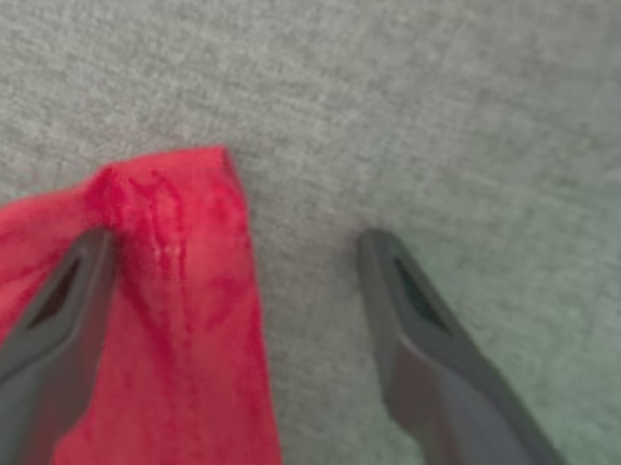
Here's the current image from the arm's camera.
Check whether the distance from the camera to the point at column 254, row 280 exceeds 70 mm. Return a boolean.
True

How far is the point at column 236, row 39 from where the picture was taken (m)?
Roughly 0.092 m

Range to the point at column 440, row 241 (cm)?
Roughly 9.4 cm

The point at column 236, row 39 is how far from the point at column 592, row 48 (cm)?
Roughly 5.2 cm

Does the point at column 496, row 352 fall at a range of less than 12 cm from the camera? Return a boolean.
True

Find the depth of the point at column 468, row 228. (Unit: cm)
Roughly 9.4 cm

